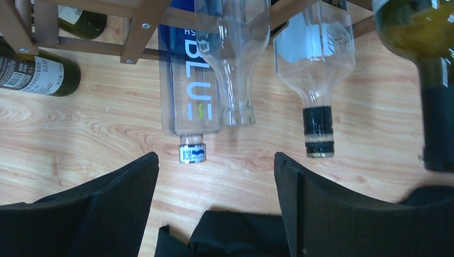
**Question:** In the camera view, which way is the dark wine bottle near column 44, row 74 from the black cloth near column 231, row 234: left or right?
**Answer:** left

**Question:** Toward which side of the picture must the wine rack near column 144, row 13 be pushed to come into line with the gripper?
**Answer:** right

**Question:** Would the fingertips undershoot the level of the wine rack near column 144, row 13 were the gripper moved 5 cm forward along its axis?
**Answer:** Yes

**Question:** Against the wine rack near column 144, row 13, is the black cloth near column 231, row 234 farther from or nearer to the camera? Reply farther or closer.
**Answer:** farther

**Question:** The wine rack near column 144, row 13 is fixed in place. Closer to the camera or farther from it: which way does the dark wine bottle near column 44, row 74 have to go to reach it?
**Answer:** closer

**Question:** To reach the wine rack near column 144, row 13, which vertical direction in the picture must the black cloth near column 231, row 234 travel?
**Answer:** up

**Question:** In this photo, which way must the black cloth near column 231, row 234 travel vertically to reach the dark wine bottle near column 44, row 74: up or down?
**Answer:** up

